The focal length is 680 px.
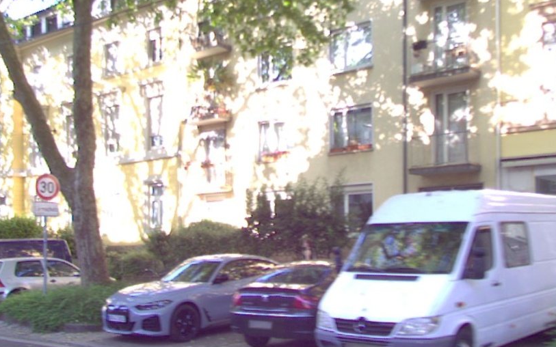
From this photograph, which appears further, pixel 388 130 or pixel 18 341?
pixel 388 130

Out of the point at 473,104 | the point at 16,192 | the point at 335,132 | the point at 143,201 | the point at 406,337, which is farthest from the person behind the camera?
the point at 16,192

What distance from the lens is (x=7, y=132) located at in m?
37.6

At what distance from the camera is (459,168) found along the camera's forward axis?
68.5 feet

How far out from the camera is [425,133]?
74.2 ft

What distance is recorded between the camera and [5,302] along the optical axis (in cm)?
1465

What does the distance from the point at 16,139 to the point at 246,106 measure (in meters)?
16.4

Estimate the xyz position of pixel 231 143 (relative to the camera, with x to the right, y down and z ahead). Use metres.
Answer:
(-1.90, -1.17, 27.98)

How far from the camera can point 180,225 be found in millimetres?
29295

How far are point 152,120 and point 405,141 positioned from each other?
1317 cm

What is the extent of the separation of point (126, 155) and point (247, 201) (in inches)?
310

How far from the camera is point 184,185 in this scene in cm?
2956

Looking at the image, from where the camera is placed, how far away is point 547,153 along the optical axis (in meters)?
20.1

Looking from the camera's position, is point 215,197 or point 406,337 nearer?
point 406,337

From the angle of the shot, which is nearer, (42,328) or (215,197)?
(42,328)

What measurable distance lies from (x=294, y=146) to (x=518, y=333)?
1686 cm

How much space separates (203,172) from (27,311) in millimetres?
15061

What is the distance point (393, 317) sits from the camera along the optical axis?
317 inches

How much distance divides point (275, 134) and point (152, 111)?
7338mm

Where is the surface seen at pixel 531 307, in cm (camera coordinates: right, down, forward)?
(372, 192, 997)

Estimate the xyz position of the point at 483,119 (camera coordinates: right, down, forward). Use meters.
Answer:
(6.32, -1.60, 21.48)

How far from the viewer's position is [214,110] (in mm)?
27753

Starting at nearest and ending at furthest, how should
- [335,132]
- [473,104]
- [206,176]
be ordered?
[473,104] < [335,132] < [206,176]
